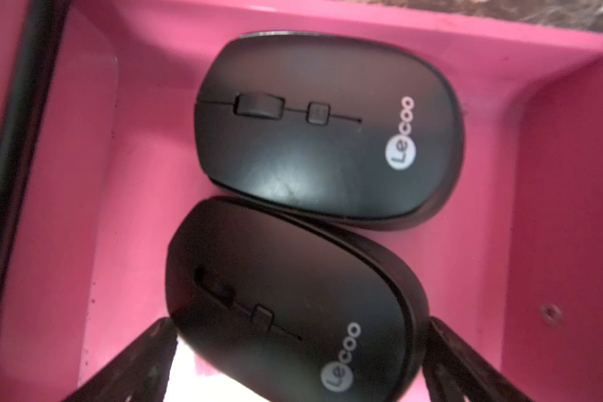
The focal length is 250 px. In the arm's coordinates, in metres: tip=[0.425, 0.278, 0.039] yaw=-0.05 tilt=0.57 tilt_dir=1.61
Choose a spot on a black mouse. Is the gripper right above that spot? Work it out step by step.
Black mouse: at (331, 131)
Where the gripper would land: (297, 319)
Offset right in the image: about 0.012 m
Offset up in the image: about 0.065 m
Image right, in the arm's axes = (cos(yaw), sin(yaw)) = (cos(-0.05), sin(-0.05)) = (0.999, -0.050)
Image up, in the arm's axes = (-sin(yaw), cos(yaw)) = (0.050, 0.999)
Move = offset right * image right + offset up * image up = 0.012 * (0.999, -0.050) + 0.065 * (0.050, 0.999) = (0.015, 0.064) m
New position = tip + move = (0.425, 0.278) + (0.015, 0.064) = (0.440, 0.342) m
Distance to move = sqrt(0.015^2 + 0.064^2) = 0.066 m
Lined up (within 0.02 m)? 0.066 >= 0.02, so no
